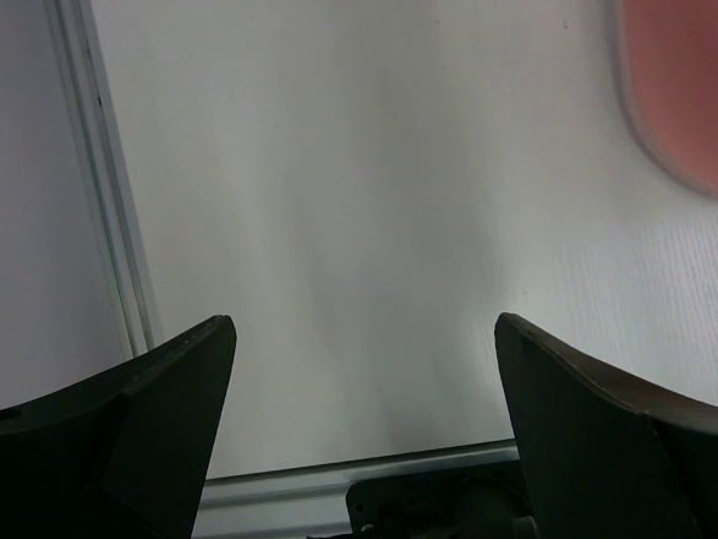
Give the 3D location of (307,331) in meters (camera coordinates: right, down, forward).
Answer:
(-0.039, 0.047, 0.366)

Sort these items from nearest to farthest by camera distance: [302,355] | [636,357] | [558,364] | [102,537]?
[102,537] → [558,364] → [636,357] → [302,355]

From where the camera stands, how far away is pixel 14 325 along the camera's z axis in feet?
1.160

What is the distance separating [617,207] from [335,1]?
24.7 centimetres

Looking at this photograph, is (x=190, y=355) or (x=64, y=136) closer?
(x=190, y=355)

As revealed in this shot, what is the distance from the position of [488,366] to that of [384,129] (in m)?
0.186

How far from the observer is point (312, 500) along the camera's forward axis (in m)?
0.375

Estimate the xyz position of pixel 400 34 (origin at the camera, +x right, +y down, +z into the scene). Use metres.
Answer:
(0.030, -0.168, 0.339)

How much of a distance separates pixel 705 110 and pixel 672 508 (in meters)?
0.303

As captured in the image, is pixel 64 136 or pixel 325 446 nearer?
pixel 325 446

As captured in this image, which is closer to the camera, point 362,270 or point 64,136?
point 362,270

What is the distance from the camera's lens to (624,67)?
0.301 m

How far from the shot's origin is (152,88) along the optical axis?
0.382m

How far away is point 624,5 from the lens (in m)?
0.293

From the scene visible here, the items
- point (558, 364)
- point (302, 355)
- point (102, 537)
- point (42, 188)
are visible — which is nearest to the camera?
point (102, 537)

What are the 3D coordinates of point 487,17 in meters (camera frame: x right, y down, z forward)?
(0.089, -0.174, 0.326)

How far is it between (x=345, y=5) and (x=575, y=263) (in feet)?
0.810

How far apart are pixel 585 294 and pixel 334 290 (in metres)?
0.176

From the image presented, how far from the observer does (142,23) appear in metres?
0.381

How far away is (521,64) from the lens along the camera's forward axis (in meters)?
0.323

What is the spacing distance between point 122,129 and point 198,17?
0.357 ft

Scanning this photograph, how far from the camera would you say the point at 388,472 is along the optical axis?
1.184ft

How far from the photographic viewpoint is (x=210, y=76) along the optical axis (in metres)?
0.371
